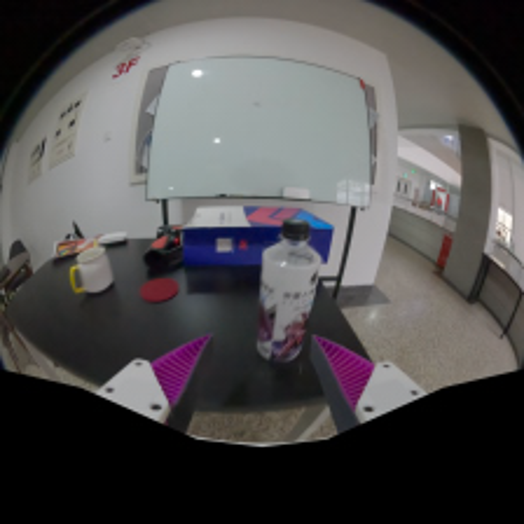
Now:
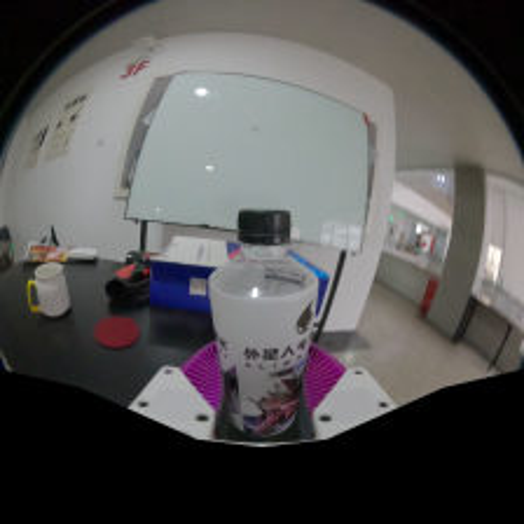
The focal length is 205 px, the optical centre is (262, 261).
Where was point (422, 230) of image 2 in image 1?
[436, 187]
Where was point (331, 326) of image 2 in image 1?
[348, 280]
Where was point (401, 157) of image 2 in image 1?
[406, 116]
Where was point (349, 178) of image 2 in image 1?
[351, 140]
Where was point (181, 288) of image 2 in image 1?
[209, 249]
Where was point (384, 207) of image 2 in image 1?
[391, 165]
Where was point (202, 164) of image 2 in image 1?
[209, 140]
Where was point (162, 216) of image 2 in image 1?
[181, 192]
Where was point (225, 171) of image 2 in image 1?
[234, 145]
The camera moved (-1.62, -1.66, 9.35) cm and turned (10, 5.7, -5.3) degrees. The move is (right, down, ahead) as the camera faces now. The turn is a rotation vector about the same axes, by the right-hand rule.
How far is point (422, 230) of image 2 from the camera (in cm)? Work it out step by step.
In image 1: (436, 187)
Lens distortion: too large to triangulate
Depth ≈ 349.9 cm
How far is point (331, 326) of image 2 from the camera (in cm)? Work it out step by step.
In image 1: (348, 280)
Lens distortion: too large to triangulate
Depth ≈ 174.4 cm
